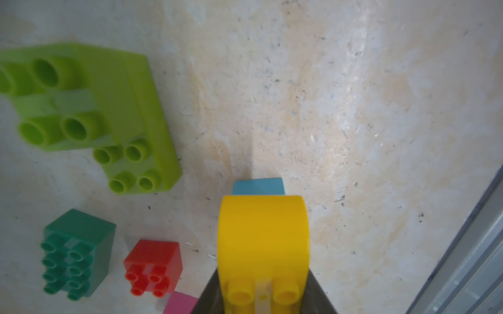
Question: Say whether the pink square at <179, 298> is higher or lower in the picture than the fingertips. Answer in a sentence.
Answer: The pink square at <179, 298> is lower in the picture.

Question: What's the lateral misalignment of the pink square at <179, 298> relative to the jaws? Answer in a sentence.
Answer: I need to move sideways to line up with the pink square at <179, 298>, and the move is 7.3 centimeters to the left.

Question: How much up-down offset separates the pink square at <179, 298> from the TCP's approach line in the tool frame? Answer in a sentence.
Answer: To line the gripper up with the pink square at <179, 298> in its own frame, it must move 8.6 centimeters down.

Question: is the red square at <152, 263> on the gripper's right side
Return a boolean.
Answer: False

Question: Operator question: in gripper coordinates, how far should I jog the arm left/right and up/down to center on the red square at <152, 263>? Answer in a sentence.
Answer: The alignment correction needed for the red square at <152, 263> in the gripper frame is 7.4 centimeters to the left and 2.4 centimeters down.

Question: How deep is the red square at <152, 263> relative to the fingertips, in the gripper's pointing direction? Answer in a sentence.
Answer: Measured along the approach axis, the fingertips are short of the red square at <152, 263> by 1.9 centimeters.

